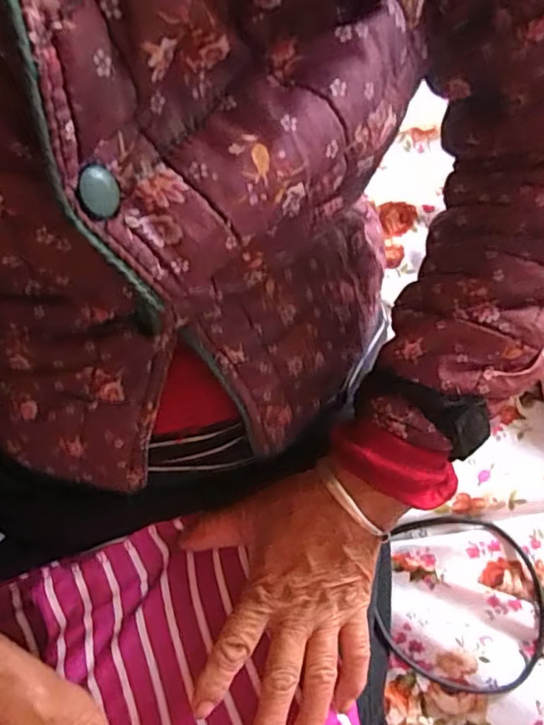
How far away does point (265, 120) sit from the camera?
183 mm

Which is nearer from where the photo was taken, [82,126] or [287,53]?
[82,126]

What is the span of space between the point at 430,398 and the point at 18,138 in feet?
0.716

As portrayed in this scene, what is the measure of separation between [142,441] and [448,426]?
0.533 ft

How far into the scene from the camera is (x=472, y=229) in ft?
0.984

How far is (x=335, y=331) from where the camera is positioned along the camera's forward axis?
0.351m

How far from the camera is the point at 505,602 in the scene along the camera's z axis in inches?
16.67

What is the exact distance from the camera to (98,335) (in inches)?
11.07

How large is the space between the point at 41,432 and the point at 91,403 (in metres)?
0.034

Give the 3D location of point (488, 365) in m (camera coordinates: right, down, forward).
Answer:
(0.110, 0.004, 0.298)

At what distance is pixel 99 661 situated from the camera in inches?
12.84

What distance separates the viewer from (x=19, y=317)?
0.277 metres

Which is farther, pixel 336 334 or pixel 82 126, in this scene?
pixel 336 334

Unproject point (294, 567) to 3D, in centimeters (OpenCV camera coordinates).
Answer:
(1.3, 11.7, 30.9)

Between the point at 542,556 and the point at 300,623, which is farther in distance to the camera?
the point at 542,556

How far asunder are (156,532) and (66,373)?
0.124 metres

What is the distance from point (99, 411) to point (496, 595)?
0.334 m

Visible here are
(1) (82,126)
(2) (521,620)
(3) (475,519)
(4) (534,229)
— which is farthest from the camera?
(3) (475,519)

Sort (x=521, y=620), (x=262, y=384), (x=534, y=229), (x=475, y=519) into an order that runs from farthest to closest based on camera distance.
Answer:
(x=475, y=519) → (x=521, y=620) → (x=262, y=384) → (x=534, y=229)

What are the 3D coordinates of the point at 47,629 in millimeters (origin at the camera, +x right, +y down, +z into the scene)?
(-139, 165, 329)

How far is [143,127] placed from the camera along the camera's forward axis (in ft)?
0.563

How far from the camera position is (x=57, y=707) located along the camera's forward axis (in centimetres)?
28.6

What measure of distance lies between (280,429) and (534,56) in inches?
8.09
